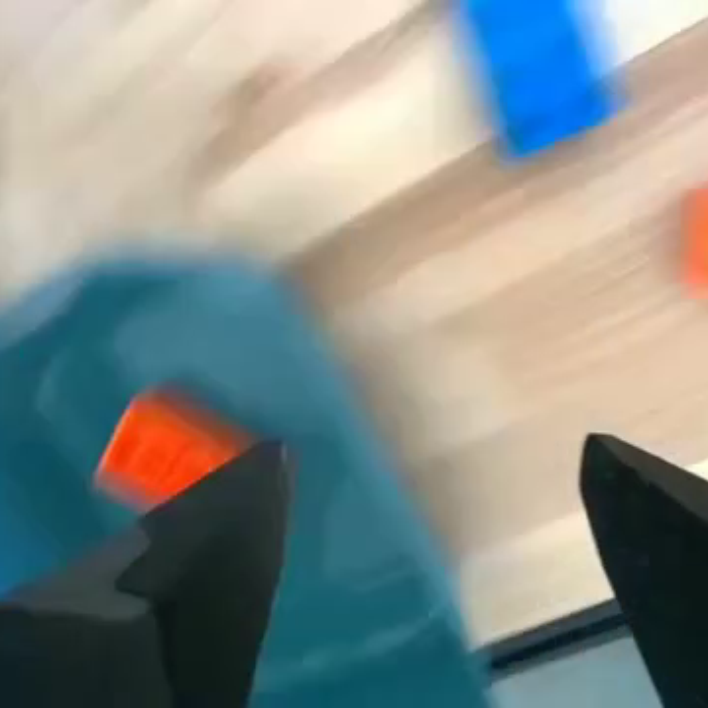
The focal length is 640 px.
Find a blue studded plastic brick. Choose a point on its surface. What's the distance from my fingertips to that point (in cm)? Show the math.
Where the fingertips would meet: pixel (430, 471), depth ≈ 11.0 cm
Blue studded plastic brick: pixel (543, 61), depth ≈ 20.5 cm
Ahead = object depth - fingertip depth = 20.5 - 11.0 = 9.5 cm
Right of the fingertips ≈ 4.6 cm
Down from the fingertips ≈ -11.6 cm
Distance = √(ahead² + right² + down²) = √(9.5² + 4.6² + (-11.6)²) = 15.7 cm
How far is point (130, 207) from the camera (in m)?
0.24
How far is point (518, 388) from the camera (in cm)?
25.1
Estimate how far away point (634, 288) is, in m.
0.23
